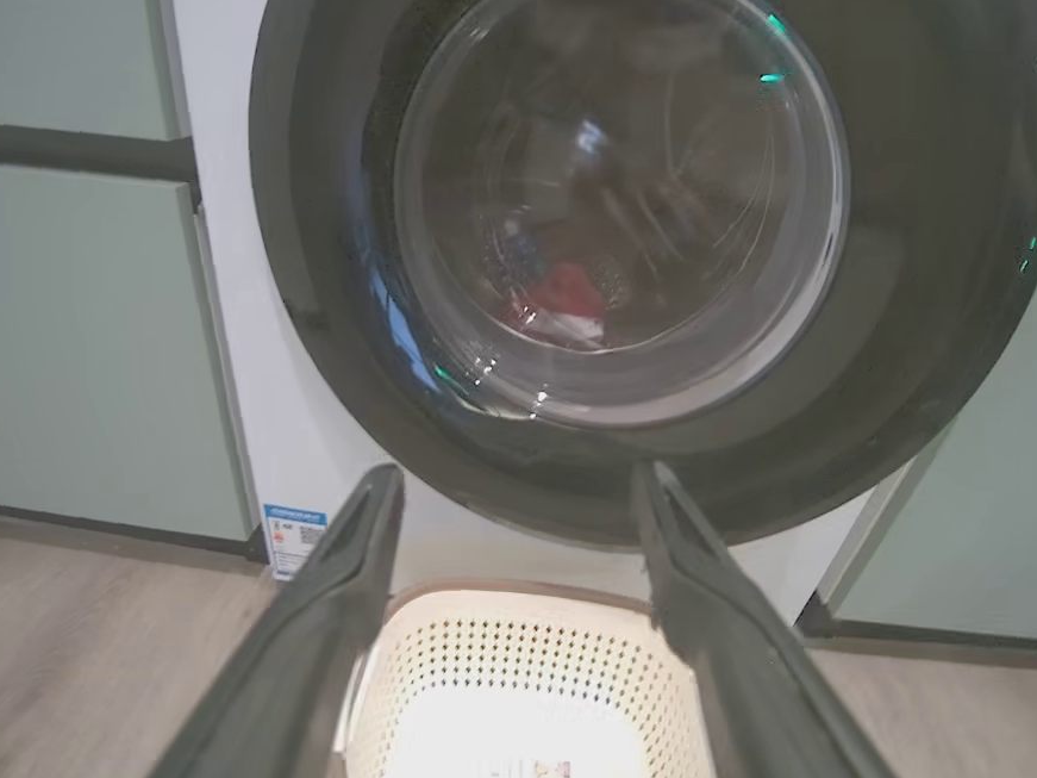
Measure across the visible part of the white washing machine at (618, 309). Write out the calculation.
True size ≈ 57.4 cm
Edges: (216, 309), (1022, 309)
Size in pixels = 1022 - 216 = 806 px
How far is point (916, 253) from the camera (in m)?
0.372
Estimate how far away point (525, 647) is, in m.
0.593
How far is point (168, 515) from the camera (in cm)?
64.4
